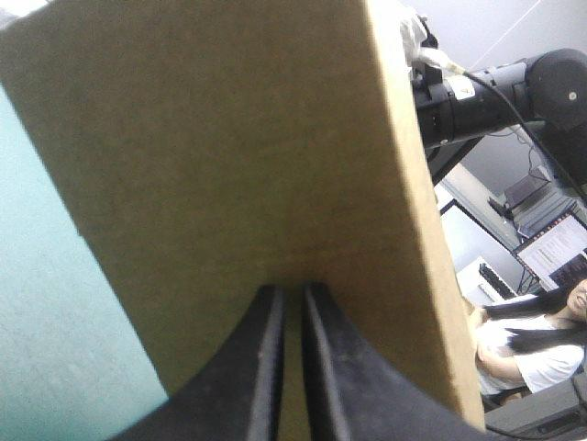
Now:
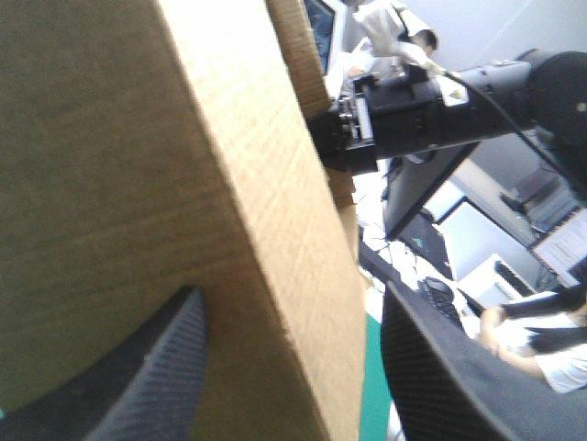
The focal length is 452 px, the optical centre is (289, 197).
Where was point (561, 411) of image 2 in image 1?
on the gripper
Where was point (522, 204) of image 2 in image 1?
[509, 210]
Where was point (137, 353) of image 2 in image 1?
on the gripper
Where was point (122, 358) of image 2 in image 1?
on the gripper
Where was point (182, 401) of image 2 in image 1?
on the gripper
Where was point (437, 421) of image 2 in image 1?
on the gripper
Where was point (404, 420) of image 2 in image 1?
on the gripper
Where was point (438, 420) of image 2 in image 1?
on the gripper
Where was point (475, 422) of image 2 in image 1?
on the gripper
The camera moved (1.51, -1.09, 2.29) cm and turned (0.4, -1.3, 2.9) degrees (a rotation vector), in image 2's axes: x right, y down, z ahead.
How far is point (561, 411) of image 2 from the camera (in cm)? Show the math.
In image 1: it moves with the camera, so can't triangulate
Depth by eye ~ 6.4 cm
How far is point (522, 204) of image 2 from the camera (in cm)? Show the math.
In image 1: (509, 210)
Lens distortion: small
Corrected for the turn = (509, 210) rotated by (-0.4, 1.3, -2.9) degrees = (522, 202)
Shift in y = 202 - 204 = -2 px, too small to triangulate
Depth by eye ~ 190.7 cm
